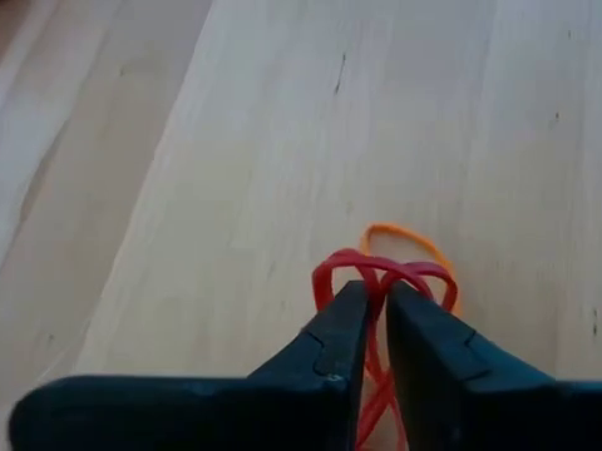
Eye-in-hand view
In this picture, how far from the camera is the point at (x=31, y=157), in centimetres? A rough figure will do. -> about 20 cm
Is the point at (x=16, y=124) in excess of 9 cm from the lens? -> yep
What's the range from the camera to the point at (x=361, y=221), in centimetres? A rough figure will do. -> about 17 cm
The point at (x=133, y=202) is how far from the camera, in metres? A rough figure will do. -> about 0.18 m
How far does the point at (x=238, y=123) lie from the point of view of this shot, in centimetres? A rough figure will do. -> about 19 cm
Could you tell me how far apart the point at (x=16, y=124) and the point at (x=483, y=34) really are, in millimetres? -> about 225 mm
